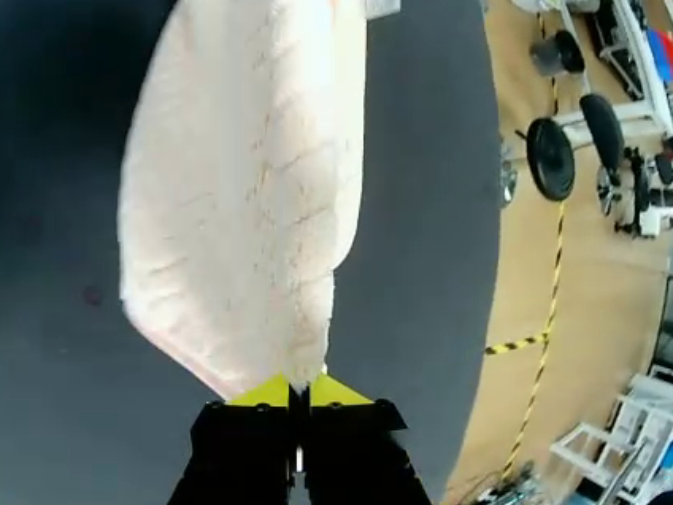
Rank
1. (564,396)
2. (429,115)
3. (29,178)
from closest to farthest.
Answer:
(29,178)
(429,115)
(564,396)

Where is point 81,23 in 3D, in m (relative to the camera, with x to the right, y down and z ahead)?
(-0.228, -0.218, 0.185)

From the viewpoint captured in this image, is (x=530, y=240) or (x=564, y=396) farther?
(x=564, y=396)

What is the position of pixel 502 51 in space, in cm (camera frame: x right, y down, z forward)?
(83.5, -96.9, 127.2)

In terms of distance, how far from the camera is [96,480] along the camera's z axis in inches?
8.51

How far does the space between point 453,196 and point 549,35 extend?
2.062 metres

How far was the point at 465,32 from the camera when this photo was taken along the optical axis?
32.8 cm

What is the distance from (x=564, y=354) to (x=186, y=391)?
2.104m

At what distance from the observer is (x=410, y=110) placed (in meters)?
0.304

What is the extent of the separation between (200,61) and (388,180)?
18.9 centimetres

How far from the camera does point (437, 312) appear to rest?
1.084ft

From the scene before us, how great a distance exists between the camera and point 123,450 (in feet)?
0.748

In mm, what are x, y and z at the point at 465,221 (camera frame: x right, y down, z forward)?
(138, -33, 336)

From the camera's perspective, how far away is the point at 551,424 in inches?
66.01

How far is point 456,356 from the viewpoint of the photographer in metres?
0.347

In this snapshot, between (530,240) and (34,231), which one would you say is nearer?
(34,231)

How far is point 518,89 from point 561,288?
1.049 meters

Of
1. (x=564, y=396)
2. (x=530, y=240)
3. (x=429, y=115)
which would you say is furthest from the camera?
(x=564, y=396)

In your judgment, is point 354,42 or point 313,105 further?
point 354,42

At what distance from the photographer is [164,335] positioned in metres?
0.220

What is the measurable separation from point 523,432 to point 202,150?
2135 mm

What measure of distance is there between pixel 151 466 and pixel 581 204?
215.9 cm

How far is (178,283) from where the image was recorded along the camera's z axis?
211mm
